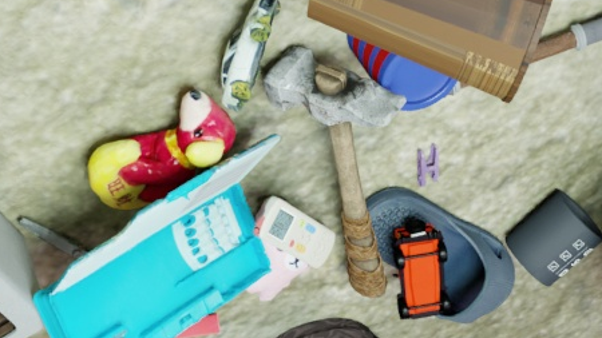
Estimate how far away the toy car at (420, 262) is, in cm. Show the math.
Endpoints: (415, 218), (422, 317)
Physical size ≈ 9.8 cm
Size in pixels = √((422 − 415)² + (317 − 218)²) = 99 px
Focal length ≈ 1230 px
Distance from the camera = focal length × physical size / size in pixels = 1230 × 9.8 / 99 = 121.8 cm
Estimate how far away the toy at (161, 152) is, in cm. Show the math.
Endpoints: (96, 194), (227, 112)
Physical size ≈ 13.1 cm
Size in pixels = √((227 − 96)² + (194 − 112)²) = 155 px
Distance from the camera = focal length × physical size / size in pixels = 1230 × 13.1 / 155 = 104.0 cm
